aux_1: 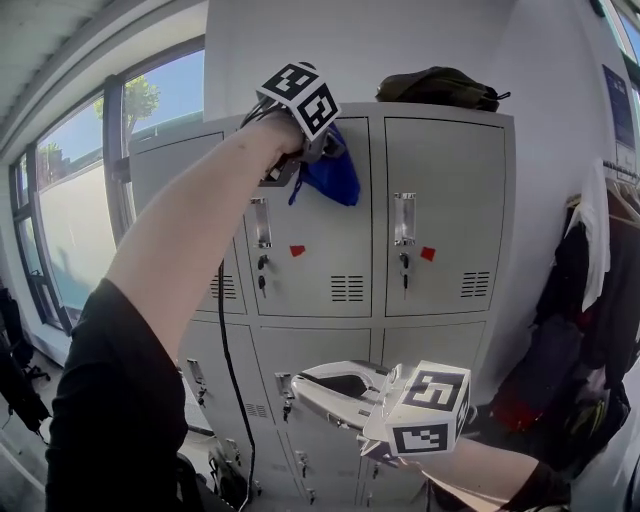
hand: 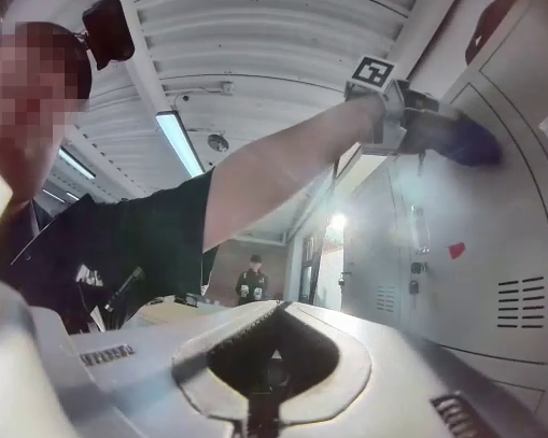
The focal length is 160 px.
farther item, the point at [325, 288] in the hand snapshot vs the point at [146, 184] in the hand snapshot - the point at [146, 184] in the hand snapshot
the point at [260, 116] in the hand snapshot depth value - 1.42 m
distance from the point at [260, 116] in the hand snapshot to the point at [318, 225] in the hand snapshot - 2.32 m
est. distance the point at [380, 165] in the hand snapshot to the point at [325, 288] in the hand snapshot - 2.47 m
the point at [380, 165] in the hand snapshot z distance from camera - 0.42 m
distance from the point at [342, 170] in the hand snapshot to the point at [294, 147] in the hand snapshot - 1.75 m
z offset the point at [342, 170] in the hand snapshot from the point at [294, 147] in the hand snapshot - 1.51 m
